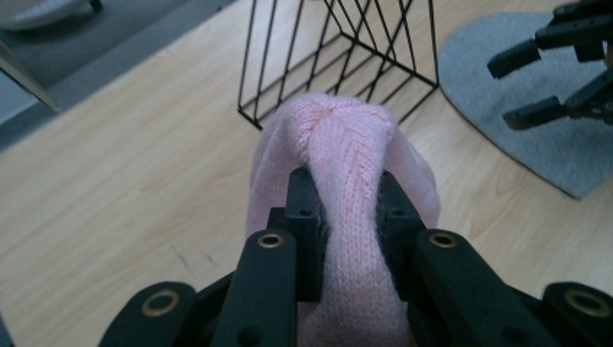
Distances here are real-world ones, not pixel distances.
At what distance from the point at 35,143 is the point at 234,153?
0.260 meters

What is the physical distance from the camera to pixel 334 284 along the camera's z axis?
0.079m

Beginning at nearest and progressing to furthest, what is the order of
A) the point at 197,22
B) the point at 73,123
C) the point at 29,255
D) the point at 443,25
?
the point at 29,255 < the point at 73,123 < the point at 443,25 < the point at 197,22

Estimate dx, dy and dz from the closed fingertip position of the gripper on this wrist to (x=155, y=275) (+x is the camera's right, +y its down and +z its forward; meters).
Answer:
(-0.154, 0.090, 0.185)

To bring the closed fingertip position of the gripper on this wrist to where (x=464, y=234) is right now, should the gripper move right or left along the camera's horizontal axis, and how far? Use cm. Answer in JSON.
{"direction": "right", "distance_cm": 13.9}

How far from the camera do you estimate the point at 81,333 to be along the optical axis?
10.95 inches

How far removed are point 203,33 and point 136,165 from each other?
0.759 feet

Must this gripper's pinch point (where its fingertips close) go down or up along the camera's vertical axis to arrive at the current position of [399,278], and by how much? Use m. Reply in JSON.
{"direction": "down", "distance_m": 0.020}

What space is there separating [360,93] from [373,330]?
0.342 metres

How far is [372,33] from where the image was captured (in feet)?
1.439

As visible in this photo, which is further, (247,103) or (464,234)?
(247,103)

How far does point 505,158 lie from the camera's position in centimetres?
33.0

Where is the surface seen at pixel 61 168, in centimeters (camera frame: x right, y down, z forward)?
(-29.0, -0.6, 36.7)

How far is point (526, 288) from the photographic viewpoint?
268 mm

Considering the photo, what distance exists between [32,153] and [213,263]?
0.283 metres

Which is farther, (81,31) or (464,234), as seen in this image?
(81,31)

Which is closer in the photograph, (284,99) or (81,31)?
(284,99)

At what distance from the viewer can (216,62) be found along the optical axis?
1.432 ft

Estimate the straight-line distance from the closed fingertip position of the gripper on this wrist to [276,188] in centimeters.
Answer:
2.6

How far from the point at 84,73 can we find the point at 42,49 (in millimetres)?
302

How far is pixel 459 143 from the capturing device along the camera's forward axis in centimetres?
34.3

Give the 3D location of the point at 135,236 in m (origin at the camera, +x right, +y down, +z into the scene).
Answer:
(-0.176, 0.064, 0.319)

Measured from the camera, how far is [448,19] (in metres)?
0.442

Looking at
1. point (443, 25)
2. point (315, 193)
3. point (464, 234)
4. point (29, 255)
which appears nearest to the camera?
point (315, 193)

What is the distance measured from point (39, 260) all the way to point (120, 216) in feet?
0.279

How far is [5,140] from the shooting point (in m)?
1.156

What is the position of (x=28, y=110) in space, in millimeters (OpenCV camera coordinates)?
(-1044, -236, 1166)
